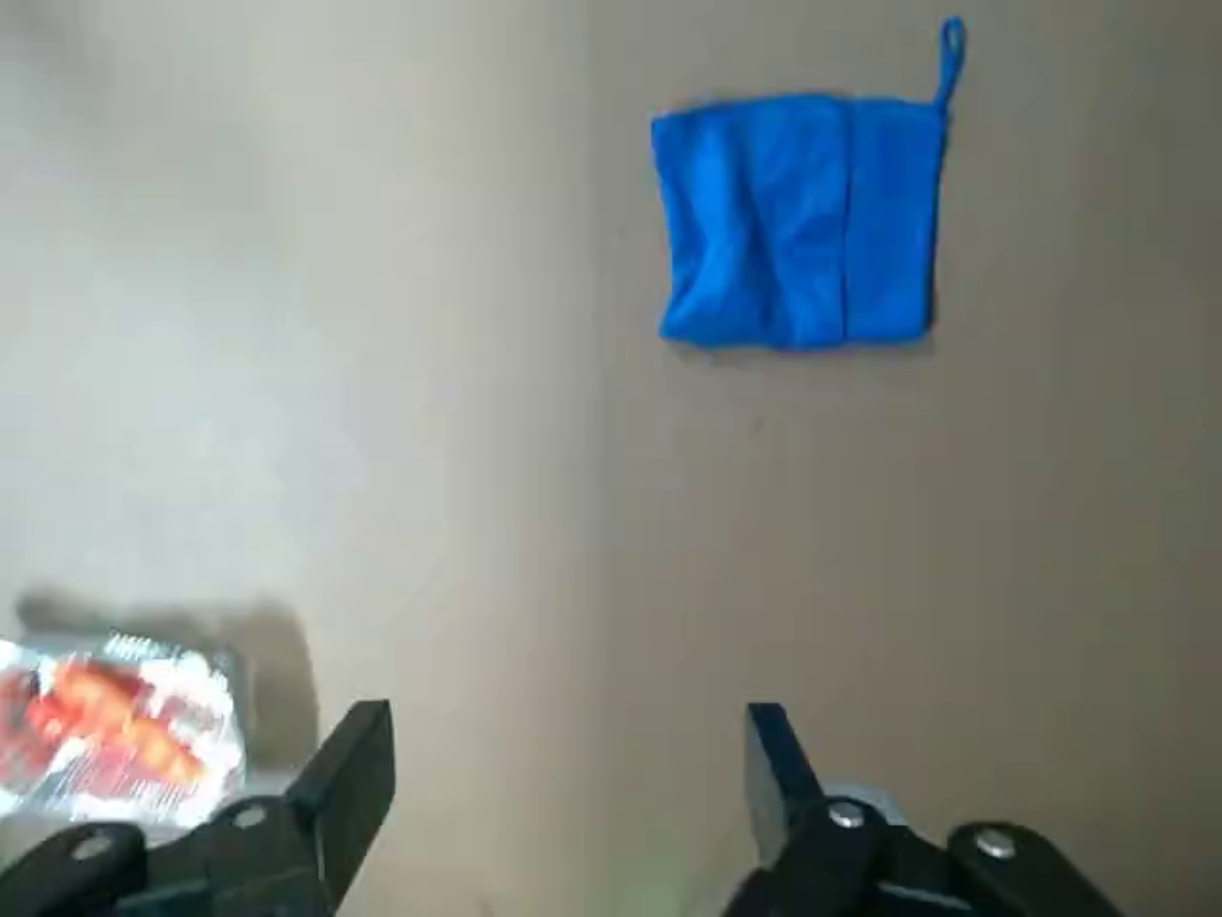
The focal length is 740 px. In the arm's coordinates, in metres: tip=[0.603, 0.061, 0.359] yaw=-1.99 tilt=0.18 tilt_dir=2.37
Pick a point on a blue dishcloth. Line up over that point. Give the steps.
Blue dishcloth: pixel (799, 199)
Where the gripper would land: (634, 396)
Error right in the picture ≈ 0.099 m
Error up in the picture ≈ 0.123 m
Picture right, in the arm's axes = (cos(yaw), sin(yaw)) = (cos(-1.99), sin(-1.99)) = (-0.407, -0.913)
Picture up, in the arm's axes = (-sin(yaw), cos(yaw)) = (0.913, -0.407)
Move = error right × picture right + error up × picture up = 0.099 × (-0.407, -0.913) + 0.123 × (0.913, -0.407) = (0.072, -0.140) m
Target = tip + move = (0.603, 0.061) + (0.072, -0.140) = (0.675, -0.079) m
Distance to move = √(0.072² + (-0.140)²) = 0.157 m
Lined up before the move (within 0.02 m)? 0.157 ≥ 0.02, so no
